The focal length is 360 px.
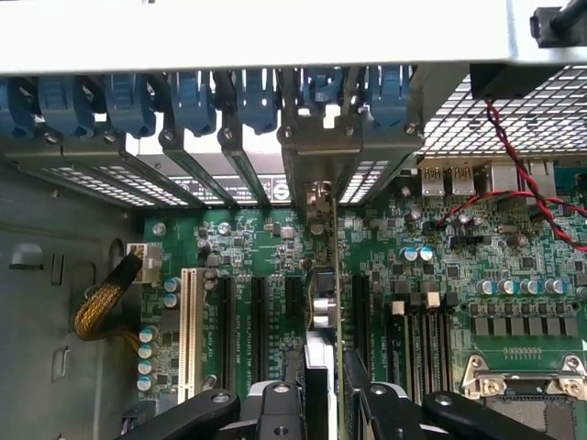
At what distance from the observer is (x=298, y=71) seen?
115 mm

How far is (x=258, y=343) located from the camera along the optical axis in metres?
0.217

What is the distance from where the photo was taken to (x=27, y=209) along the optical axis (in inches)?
5.64

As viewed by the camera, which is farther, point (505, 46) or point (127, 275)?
point (127, 275)

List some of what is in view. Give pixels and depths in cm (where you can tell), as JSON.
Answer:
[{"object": "blue clips", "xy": [193, 102], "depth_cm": 11.0}, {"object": "gpu", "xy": [323, 313]}]

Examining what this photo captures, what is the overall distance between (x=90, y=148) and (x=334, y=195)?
0.369 feet

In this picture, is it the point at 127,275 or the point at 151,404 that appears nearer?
the point at 127,275

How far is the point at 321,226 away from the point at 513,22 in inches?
6.12

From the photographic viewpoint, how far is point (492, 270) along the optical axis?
0.219 m

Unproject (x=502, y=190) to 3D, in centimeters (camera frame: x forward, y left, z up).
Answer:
(19.7, -11.5, 1.9)

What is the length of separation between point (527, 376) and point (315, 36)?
223 millimetres

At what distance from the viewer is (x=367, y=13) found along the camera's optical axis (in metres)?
0.081

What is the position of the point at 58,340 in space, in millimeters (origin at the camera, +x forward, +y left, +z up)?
(162, 106, -53)

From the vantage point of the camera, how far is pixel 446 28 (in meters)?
0.080

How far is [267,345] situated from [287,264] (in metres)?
0.050

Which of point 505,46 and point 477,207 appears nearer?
point 505,46

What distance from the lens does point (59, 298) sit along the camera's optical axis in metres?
0.162

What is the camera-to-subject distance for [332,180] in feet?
0.538
